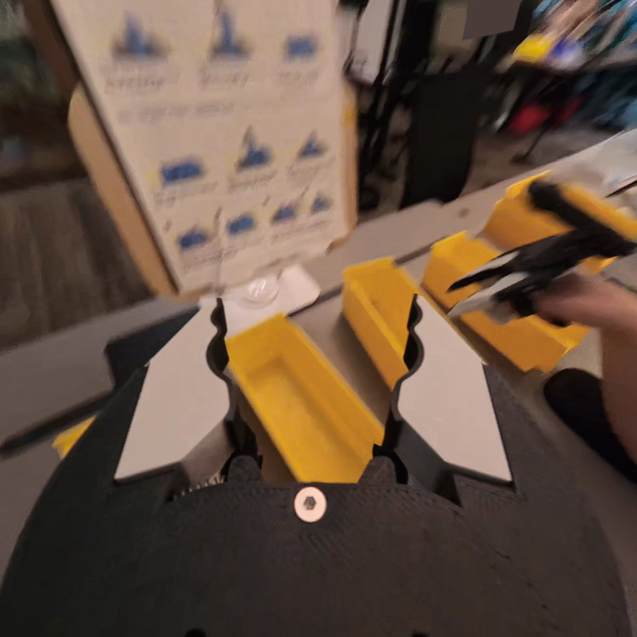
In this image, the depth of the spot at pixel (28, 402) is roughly 15.3 in.
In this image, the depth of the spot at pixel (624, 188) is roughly 30.6 in.
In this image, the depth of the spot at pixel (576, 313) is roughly 12.9 in.
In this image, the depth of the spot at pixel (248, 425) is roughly 15.6 in.
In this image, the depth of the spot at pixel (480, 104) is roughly 39.7 in.
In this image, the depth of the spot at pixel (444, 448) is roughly 2.5 in.
